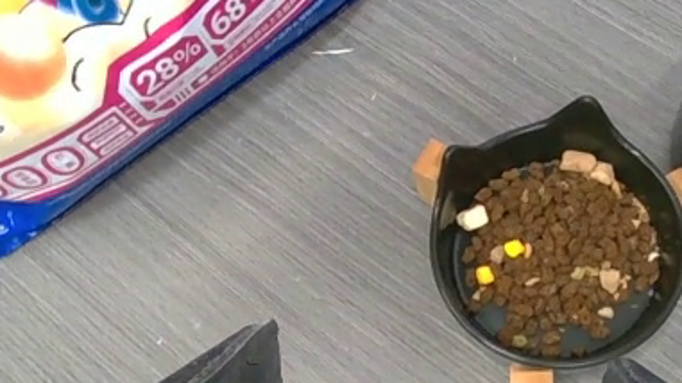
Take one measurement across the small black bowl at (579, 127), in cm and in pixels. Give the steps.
True size ≈ 12.6 cm
Edge pixels: (440, 288), (676, 198)
Apparent size = √((676 - 440)² + (288 - 198)²) = 253 px
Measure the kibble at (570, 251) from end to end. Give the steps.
True size ≈ 10.2 cm
Edge pixels: (467, 286), (653, 224)
Apparent size = √((653 - 467)² + (286 - 224)²) = 196 px
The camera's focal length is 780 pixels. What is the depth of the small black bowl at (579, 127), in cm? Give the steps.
Distance = focal length × true size / apparent size = 780 × 12.6 / 253 = 38.8 cm
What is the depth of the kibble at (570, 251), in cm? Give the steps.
Distance = focal length × true size / apparent size = 780 × 10.2 / 196 = 40.6 cm
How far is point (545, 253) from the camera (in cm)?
39.3
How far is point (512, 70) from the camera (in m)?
0.468
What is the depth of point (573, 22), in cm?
47.3
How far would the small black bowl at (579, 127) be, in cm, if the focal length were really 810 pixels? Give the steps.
Distance = focal length × true size / apparent size = 810 × 12.6 / 253 = 40.3 cm
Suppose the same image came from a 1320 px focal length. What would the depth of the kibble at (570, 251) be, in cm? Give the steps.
Distance = focal length × true size / apparent size = 1320 × 10.2 / 196 = 68.7 cm
